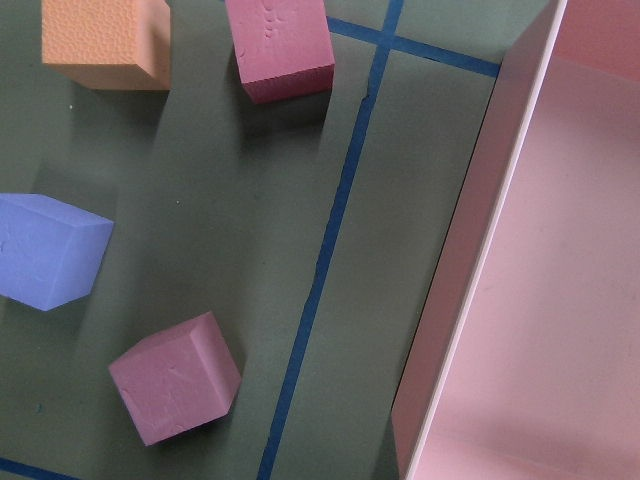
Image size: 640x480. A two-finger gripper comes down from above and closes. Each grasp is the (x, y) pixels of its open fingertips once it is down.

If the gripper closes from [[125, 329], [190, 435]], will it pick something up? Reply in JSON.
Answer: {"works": true}

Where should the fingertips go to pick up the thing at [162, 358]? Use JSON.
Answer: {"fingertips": [[167, 313], [195, 430]]}

